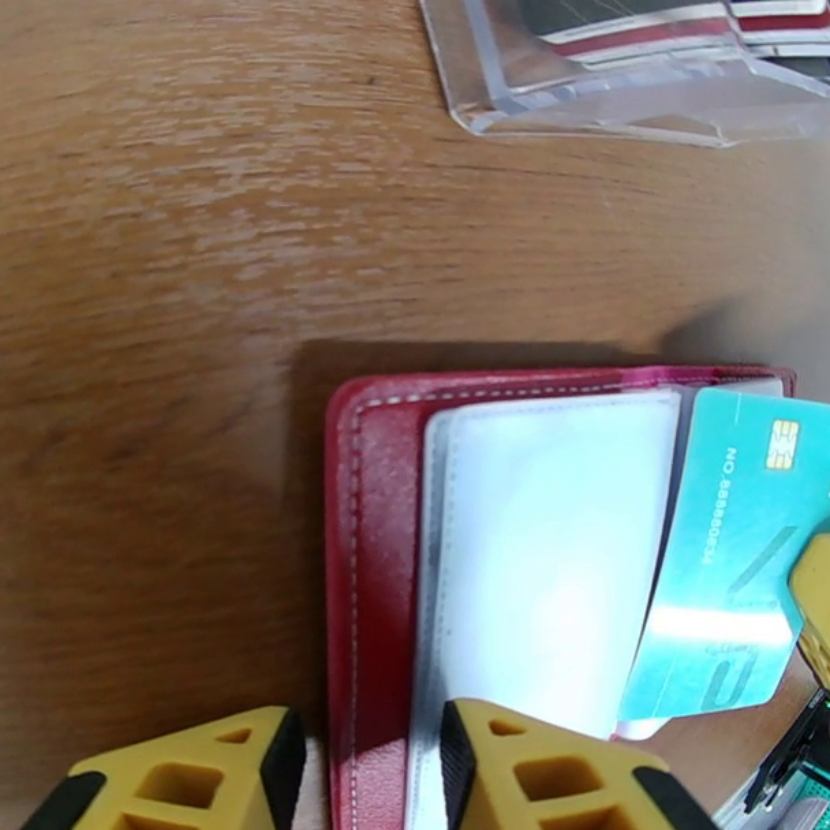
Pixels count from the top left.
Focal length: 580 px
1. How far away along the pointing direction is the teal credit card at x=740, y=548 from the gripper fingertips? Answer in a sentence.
Looking down the gripper's axis, the fingertips are behind the teal credit card at x=740, y=548 by 0.8 in.
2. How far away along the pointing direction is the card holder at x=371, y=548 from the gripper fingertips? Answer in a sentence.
Looking down the gripper's axis, the fingertips are behind the card holder at x=371, y=548 by 0.2 in.
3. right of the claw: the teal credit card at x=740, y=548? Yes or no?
Yes
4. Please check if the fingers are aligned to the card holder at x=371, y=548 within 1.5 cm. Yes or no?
No
